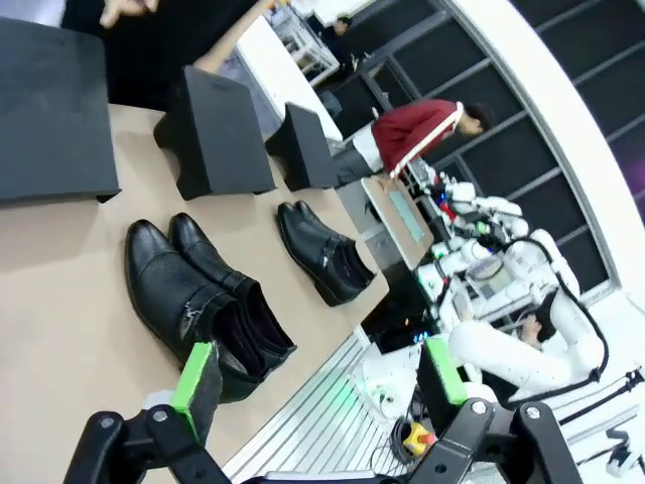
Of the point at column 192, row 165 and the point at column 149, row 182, the point at column 149, row 182 is lower.
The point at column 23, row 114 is 0.09 metres above the table.
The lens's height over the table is 0.40 metres.
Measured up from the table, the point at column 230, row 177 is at 0.06 metres.
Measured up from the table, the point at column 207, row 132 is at 0.08 metres.
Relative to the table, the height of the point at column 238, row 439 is 0.00 metres.
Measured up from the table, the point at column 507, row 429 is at 0.38 metres.
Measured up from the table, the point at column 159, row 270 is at 0.05 metres.
